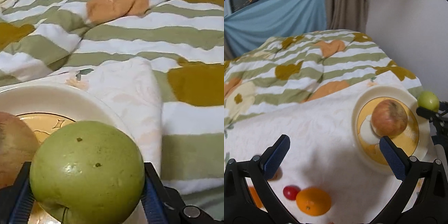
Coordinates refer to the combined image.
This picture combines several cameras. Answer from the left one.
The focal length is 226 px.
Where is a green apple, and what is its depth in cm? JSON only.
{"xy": [88, 176], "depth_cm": 8.7}
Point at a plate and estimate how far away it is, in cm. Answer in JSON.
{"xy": [49, 96], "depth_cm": 21.9}
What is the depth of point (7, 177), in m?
0.14
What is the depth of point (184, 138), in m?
0.33
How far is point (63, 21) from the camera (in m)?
0.61
